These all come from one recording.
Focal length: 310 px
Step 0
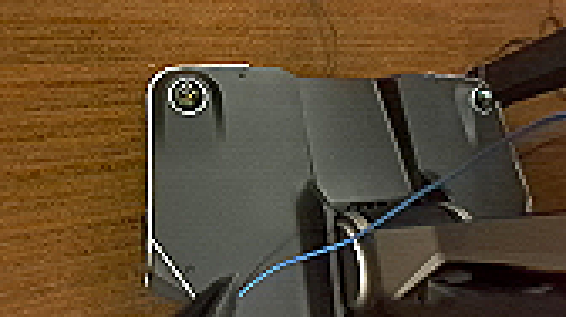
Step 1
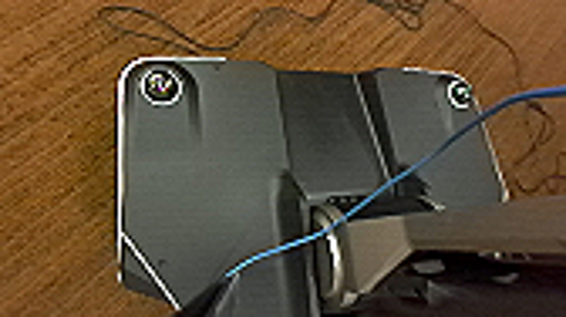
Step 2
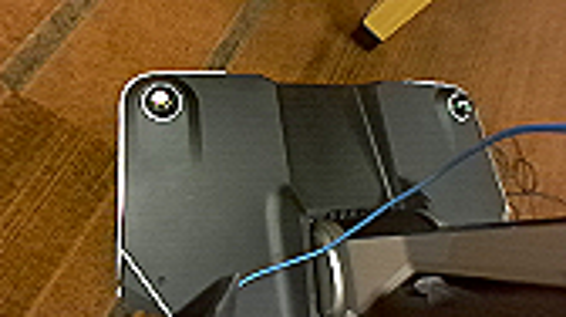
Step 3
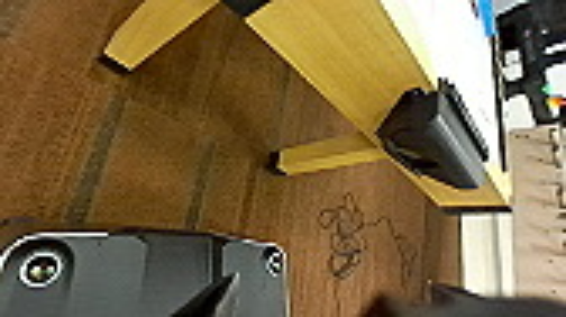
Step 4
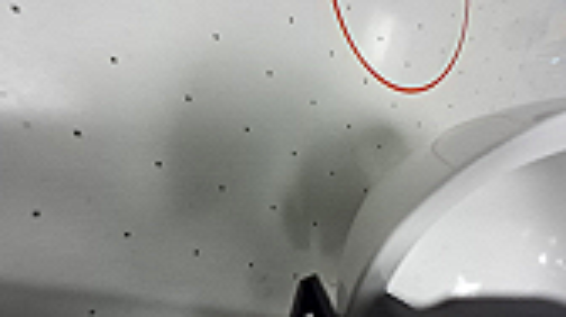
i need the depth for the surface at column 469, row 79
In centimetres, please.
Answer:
Roughly 22.4 cm
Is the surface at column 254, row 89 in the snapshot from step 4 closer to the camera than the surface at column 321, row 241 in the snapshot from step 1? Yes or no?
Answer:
Yes
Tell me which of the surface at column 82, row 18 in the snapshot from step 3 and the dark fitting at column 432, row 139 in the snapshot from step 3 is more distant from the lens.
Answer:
The surface at column 82, row 18 in the snapshot from step 3
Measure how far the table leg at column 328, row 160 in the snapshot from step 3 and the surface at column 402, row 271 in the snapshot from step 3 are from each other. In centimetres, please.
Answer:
Roughly 137.2 cm
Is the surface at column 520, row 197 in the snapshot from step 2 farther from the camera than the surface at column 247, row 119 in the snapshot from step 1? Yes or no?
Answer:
Yes
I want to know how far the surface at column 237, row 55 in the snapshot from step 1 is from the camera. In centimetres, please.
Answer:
Roughly 68.4 cm
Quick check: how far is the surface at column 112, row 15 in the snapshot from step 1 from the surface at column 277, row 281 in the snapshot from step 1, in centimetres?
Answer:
Roughly 74.5 cm
